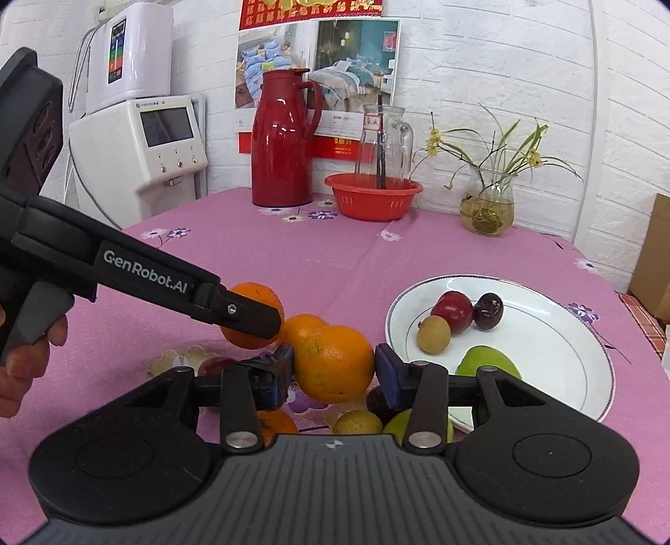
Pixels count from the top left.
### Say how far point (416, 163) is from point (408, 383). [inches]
~23.8in

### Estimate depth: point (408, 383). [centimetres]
~9.5cm

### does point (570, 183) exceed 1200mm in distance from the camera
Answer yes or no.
no

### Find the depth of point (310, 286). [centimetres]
~33.7cm

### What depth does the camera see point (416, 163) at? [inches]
~24.3in

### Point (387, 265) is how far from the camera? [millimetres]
~393mm

